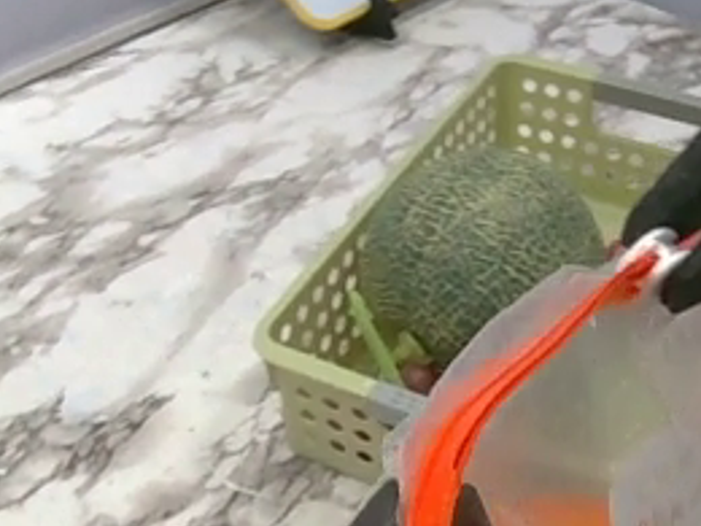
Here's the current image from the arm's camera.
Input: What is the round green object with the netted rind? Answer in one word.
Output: Melon
Input: Is the zip-top bag at x=651, y=441 or is the point at x=173, y=111 the farther one from the camera? Tell me briefly.
Output: The point at x=173, y=111.
Input: Tell me whether the point at x=456, y=39 is closer to the camera than the point at x=575, y=384.
Output: no
Input: Give me the depth of the point at x=699, y=203. Report lengths in centimetres. Tell me briefly.
Output: 21.1 cm.
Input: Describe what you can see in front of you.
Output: A light green basket with round holes sits on a white and grey marble-patterned surface, holding a round melon with a netted rind. In front of it is a translucent bag with a bright orange-red zip closure, near a black gripper finger at the right edge. Part of a yellow and white object is visible at the top.
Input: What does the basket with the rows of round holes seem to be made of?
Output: It seems to be made of plastic.
Input: Give me the direct distance from the point at x=217, y=451 to the zip-top bag at x=651, y=441. Report lengths in centimetres. Tell me briefly.
Output: Somewhere around 34.5 cm.
